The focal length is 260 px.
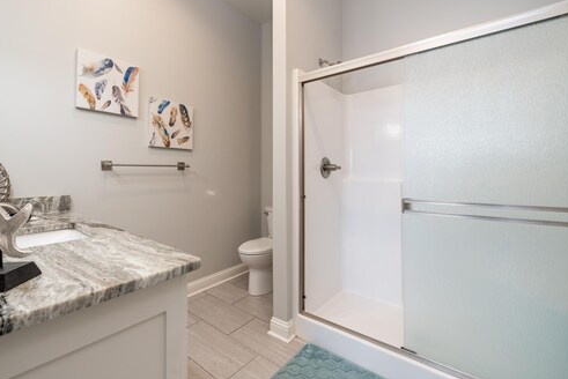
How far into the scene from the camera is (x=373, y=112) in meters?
2.11

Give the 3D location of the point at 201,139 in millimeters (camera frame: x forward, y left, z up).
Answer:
(2256, 727, 441)

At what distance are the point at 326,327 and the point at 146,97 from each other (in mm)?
1957

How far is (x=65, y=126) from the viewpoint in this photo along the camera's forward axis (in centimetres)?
147

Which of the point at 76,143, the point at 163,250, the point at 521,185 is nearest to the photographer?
the point at 163,250

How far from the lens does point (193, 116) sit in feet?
7.13

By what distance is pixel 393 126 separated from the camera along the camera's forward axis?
2051 mm

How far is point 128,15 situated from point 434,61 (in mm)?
1927

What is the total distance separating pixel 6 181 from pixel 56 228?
446 mm

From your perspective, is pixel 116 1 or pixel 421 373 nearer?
pixel 421 373

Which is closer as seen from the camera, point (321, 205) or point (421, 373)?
point (421, 373)

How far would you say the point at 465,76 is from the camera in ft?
4.07

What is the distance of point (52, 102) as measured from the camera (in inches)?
55.7

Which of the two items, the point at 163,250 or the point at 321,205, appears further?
the point at 321,205

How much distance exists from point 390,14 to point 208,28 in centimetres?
152

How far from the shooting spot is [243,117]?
2.65m

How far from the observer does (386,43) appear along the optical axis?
2.13 m

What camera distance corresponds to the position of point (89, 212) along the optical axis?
160 cm

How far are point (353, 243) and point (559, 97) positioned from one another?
149 centimetres

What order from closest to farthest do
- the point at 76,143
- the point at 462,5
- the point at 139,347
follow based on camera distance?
the point at 139,347
the point at 76,143
the point at 462,5

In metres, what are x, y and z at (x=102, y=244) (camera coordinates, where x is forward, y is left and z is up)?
(0.83, 0.60, -0.18)

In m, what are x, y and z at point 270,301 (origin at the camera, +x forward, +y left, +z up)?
(2.12, 0.12, -0.88)

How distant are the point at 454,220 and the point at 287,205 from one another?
870 mm
